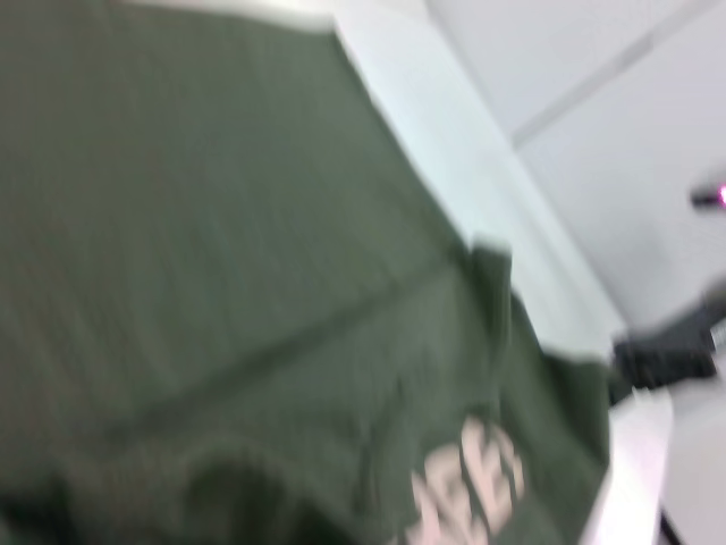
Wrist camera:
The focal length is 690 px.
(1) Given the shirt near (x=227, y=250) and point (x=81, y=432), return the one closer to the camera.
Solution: point (x=81, y=432)
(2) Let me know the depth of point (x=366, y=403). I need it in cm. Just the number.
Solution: 36
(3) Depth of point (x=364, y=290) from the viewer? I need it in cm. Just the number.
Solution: 42
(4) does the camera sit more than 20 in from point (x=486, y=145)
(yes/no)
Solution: yes
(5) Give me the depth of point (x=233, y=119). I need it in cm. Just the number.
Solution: 40
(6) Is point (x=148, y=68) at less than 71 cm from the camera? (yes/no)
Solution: yes
